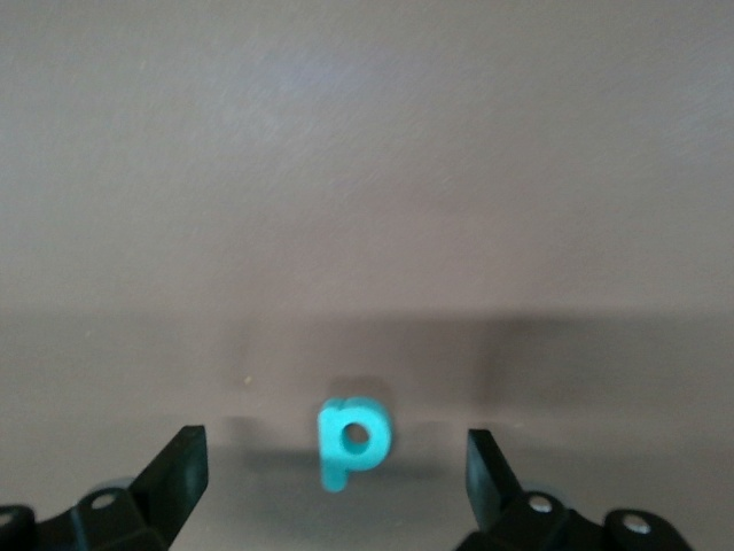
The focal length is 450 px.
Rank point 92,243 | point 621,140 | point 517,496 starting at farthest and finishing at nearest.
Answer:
point 92,243, point 621,140, point 517,496

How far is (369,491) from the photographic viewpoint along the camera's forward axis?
6.48 inches

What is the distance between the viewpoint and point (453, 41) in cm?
14.4

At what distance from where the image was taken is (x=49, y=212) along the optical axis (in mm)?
163

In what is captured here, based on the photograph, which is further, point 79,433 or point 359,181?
point 79,433

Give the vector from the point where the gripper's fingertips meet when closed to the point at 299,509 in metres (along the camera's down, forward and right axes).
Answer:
(0.028, 0.004, -0.016)

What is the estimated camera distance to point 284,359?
16.1 centimetres

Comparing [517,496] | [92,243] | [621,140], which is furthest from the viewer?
[92,243]

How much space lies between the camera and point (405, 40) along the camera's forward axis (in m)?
0.14

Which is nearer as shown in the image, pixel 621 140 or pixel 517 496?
pixel 517 496

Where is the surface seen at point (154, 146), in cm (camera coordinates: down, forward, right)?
(-4.6, 15.7, -7.7)

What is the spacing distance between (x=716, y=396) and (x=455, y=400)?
8.7 cm

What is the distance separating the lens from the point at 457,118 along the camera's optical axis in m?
0.15

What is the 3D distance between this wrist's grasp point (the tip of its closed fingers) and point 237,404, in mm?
40

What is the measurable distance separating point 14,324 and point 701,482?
25.8 cm

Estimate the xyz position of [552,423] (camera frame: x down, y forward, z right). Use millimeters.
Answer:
(51, 155, 64)

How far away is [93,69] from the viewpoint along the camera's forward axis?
0.510 ft

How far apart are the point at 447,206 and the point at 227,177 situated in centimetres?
7.7

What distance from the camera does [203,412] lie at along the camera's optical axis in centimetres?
16.7

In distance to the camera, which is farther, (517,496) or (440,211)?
(440,211)

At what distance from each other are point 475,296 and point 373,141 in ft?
0.21

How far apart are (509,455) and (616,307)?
64 millimetres

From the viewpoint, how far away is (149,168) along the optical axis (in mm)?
158

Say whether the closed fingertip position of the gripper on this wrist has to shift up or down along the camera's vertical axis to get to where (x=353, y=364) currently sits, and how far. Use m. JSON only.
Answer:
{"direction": "up", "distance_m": 0.029}

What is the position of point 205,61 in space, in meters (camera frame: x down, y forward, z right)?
(-0.074, 0.152, -0.057)

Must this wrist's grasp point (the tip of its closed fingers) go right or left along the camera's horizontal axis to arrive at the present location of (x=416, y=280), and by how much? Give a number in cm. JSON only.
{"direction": "right", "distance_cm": 2.7}

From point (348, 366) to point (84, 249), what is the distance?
0.351 ft
